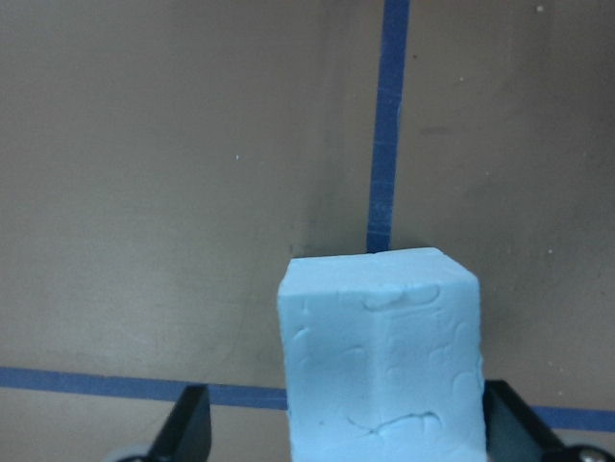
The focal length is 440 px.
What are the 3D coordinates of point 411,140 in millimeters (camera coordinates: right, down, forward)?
(40, -36, 180)

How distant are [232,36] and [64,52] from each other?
0.229ft

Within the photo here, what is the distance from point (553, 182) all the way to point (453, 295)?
86 mm

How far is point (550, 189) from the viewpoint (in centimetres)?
18.0

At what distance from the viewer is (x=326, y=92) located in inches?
7.06

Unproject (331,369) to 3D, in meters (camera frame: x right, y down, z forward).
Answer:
(0.005, 0.042, 0.132)

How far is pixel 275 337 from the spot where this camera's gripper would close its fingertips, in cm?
4.5

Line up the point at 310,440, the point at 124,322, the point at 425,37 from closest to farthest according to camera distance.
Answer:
the point at 310,440
the point at 425,37
the point at 124,322

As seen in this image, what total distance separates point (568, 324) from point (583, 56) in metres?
0.109

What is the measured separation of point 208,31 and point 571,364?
0.673ft

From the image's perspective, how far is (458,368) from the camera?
0.131 m

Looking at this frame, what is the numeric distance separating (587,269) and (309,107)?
0.133m

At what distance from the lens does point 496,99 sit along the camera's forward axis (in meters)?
0.177

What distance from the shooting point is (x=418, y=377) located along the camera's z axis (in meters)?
0.132

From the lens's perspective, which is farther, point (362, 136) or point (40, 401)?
point (40, 401)

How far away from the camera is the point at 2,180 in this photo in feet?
0.622

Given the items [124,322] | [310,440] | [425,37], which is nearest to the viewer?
[310,440]

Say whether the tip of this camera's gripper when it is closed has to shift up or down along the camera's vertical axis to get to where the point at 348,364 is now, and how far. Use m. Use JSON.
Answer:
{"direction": "up", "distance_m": 0.020}

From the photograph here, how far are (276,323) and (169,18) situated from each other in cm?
13.3

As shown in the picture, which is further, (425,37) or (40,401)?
(40,401)

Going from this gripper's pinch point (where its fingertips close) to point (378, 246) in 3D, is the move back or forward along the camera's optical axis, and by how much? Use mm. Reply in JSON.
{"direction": "forward", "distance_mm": 27}

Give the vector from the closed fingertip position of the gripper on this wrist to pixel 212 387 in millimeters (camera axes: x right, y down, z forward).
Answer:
(-55, 11, 37)

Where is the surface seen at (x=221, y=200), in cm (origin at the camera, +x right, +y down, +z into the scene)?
(-3.9, -1.1, 18.7)

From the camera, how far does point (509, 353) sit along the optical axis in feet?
0.621

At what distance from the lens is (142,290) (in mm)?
193

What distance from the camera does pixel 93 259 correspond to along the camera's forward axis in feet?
0.630
